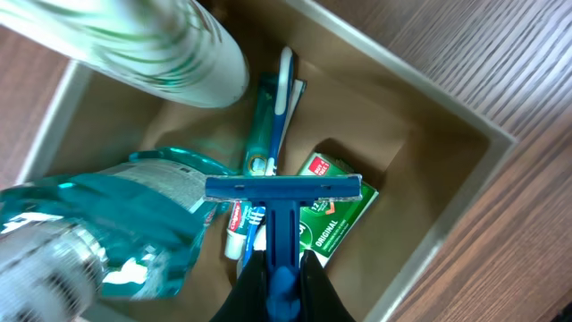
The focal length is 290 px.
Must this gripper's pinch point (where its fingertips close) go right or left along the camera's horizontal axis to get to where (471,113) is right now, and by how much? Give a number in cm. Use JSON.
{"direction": "right", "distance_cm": 8.3}

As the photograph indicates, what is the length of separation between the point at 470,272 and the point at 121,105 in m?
0.300

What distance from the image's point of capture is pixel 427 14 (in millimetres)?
213

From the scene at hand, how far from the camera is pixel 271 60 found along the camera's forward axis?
215mm

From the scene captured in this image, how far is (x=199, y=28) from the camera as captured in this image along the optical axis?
99mm

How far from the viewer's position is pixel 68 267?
3.22 inches

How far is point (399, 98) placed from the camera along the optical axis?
0.544ft

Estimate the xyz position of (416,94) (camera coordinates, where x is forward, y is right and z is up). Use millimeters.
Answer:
(137, 62, 32)

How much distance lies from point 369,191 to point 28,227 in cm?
18.4

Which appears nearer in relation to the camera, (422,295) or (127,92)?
(127,92)

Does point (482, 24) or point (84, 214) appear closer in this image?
point (84, 214)

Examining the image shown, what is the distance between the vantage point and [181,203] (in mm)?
139

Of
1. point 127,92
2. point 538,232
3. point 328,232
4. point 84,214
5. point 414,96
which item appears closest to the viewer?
point 84,214

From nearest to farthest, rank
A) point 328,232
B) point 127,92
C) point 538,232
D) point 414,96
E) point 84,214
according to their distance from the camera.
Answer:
point 84,214 < point 414,96 < point 127,92 < point 328,232 < point 538,232

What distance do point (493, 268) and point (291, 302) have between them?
0.825ft

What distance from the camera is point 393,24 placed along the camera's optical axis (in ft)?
0.704

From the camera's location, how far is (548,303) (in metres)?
0.253

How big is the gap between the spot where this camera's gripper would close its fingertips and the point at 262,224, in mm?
121

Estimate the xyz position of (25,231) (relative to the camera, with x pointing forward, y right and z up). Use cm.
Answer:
(8.3, -7.5, -2.0)

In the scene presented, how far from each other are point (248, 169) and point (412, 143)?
127 millimetres

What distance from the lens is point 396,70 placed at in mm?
125

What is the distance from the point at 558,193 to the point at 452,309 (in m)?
0.131

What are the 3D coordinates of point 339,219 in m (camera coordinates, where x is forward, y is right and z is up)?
(0.210, 0.038, -0.042)

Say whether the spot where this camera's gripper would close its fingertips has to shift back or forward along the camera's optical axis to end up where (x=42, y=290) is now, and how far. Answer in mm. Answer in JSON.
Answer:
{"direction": "back", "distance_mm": 22}

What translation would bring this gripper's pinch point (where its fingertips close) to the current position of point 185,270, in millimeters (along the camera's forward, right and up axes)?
(24, -41, -11)

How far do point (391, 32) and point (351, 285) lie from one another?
182mm
